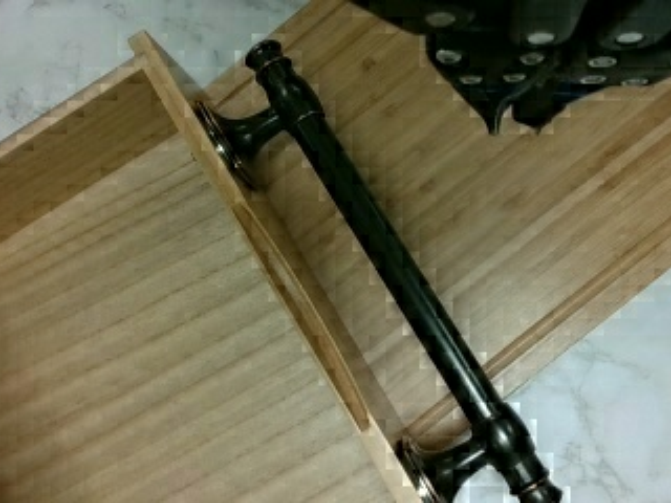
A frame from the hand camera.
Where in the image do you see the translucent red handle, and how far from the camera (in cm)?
No translucent red handle in this image.

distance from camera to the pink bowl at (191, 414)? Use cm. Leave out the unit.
Not found.

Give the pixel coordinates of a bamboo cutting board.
(563, 210)

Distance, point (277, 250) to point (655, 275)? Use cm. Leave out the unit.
24.0

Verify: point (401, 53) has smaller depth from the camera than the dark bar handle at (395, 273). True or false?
False.

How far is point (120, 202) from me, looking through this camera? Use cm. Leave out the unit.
46.4

